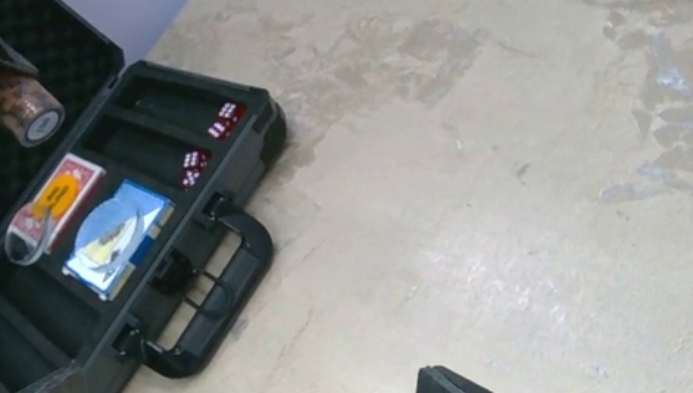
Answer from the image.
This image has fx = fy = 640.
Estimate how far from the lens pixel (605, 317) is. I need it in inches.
~15.1 inches.
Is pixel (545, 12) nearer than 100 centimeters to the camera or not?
Yes.
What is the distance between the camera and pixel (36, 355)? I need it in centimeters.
~50.1 centimeters.
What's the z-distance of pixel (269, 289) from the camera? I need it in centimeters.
~48.8 centimeters.
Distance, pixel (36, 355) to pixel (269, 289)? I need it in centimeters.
~21.0 centimeters.
